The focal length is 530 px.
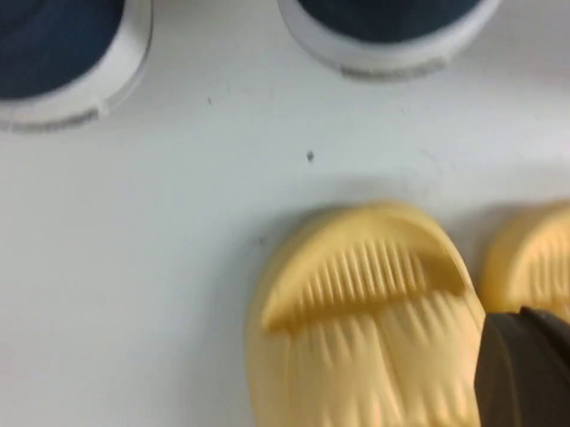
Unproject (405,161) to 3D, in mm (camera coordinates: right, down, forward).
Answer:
(56, -24, 248)

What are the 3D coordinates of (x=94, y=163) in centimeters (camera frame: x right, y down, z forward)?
(-8.6, -2.3, 24.8)

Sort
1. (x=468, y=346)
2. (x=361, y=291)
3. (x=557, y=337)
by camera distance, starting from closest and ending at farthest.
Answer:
(x=557, y=337), (x=468, y=346), (x=361, y=291)

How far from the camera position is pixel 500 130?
249 mm

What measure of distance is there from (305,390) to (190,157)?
0.380 ft

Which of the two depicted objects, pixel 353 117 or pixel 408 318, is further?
pixel 353 117

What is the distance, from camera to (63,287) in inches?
9.61

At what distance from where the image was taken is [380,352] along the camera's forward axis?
0.648 feet

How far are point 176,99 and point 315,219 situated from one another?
8.5 centimetres

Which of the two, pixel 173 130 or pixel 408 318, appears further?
pixel 173 130

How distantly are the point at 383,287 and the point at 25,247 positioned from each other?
0.523 ft

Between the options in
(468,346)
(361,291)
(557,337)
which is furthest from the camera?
(361,291)

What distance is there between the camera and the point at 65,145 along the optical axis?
0.249 m

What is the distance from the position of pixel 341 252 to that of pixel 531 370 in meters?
0.133

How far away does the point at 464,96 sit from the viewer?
250 mm

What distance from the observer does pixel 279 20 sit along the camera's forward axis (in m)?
0.253

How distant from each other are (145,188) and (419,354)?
140 mm

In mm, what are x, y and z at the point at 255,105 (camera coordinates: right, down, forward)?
(-14, -50, 250)

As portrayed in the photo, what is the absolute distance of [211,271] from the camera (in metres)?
0.244

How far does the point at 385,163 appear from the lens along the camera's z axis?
0.248 meters

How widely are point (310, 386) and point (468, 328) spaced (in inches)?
2.51

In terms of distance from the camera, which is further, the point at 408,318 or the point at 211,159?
the point at 211,159

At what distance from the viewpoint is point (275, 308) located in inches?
8.79
